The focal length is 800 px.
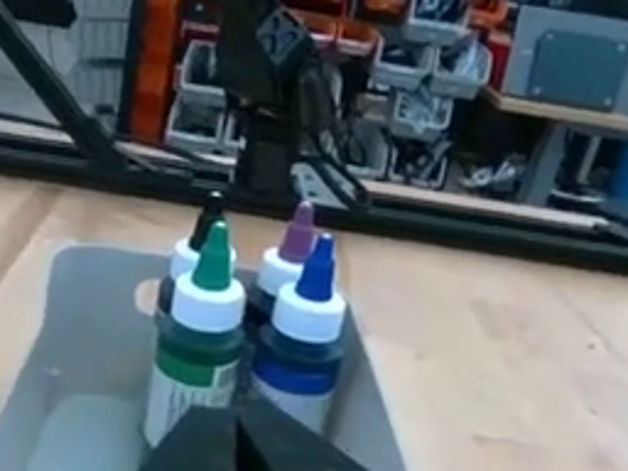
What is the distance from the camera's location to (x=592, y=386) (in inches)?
21.27

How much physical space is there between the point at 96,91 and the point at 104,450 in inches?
84.29

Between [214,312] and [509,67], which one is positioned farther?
[509,67]

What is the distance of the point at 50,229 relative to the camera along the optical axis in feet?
1.926

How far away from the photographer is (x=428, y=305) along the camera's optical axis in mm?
611

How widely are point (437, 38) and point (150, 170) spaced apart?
1511mm

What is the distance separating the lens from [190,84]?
7.423 feet

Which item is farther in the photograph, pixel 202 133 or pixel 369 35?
pixel 202 133

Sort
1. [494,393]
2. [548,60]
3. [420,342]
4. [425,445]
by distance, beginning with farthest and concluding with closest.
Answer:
1. [548,60]
2. [420,342]
3. [494,393]
4. [425,445]

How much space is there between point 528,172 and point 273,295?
2228 millimetres

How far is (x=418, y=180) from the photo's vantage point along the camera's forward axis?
2.220 m

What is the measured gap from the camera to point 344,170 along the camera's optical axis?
73.9 cm

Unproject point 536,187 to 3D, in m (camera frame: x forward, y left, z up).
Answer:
(2.495, -0.621, 0.133)

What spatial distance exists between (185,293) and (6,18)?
0.436 m

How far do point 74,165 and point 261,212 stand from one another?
0.553 feet

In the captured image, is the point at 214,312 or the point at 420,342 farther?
the point at 420,342

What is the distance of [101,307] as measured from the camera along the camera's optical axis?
377 millimetres

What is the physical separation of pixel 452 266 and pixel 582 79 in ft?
5.380

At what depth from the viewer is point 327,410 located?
1.099 feet

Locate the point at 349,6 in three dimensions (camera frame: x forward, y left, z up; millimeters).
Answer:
(2022, -75, 550)

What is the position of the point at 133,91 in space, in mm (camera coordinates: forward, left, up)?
(2311, 525, 418)

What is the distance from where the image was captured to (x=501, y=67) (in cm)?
223.5

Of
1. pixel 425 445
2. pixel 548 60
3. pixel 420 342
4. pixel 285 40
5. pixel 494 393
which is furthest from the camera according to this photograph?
pixel 548 60
